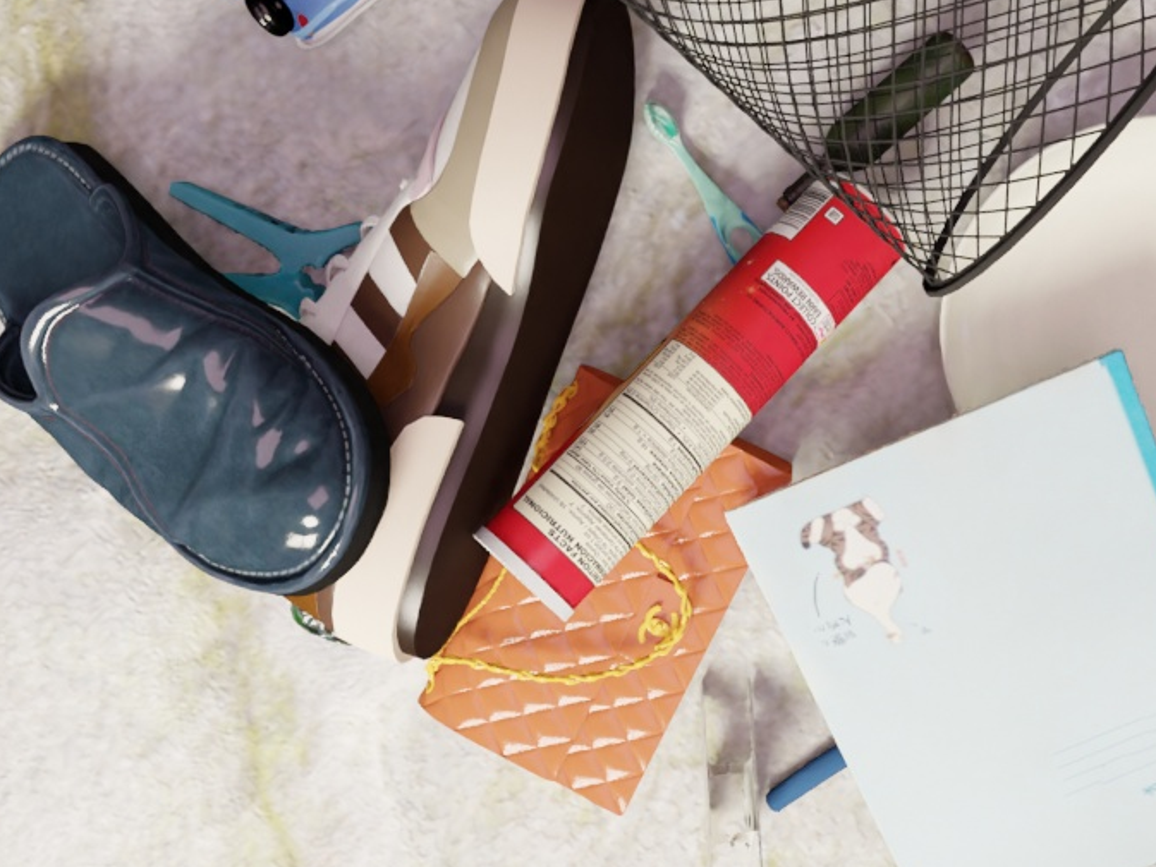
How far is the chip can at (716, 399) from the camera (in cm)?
65.9
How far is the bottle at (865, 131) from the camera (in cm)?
69.5
